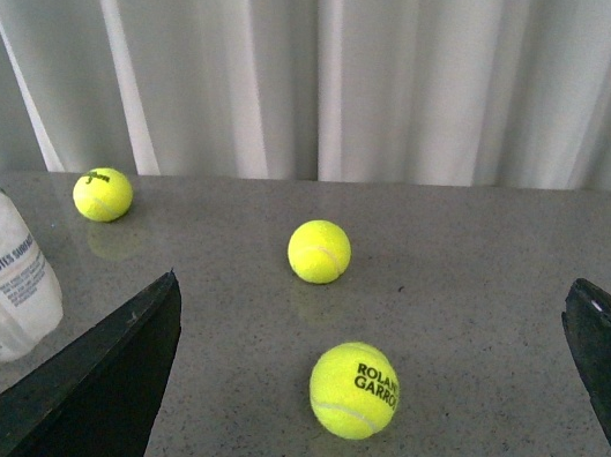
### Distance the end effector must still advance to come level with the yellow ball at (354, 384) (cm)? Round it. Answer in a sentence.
Along where the gripper points, the separation between its tips and the yellow ball at (354, 384) is 14 centimeters.

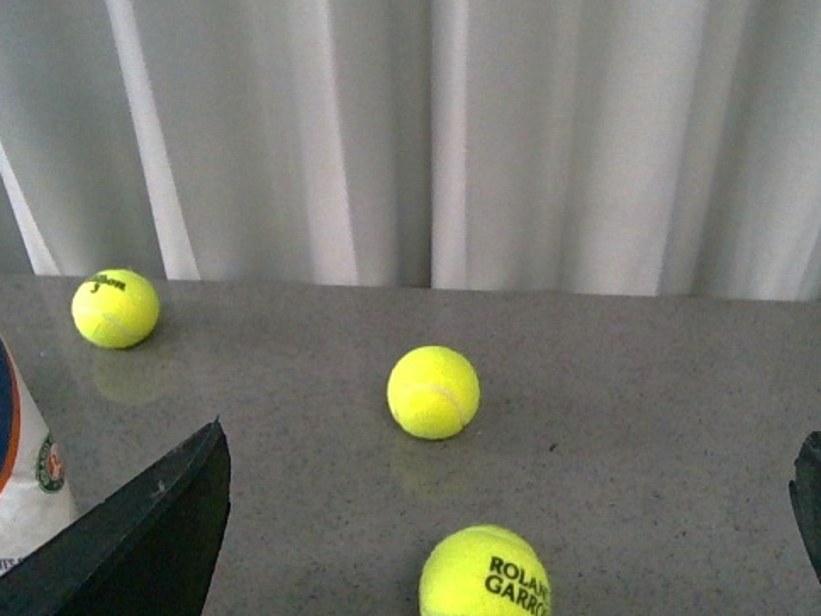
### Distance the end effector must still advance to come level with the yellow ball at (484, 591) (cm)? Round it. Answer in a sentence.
Along where the gripper points, the separation between its tips and the yellow ball at (484, 591) is 13 centimeters.

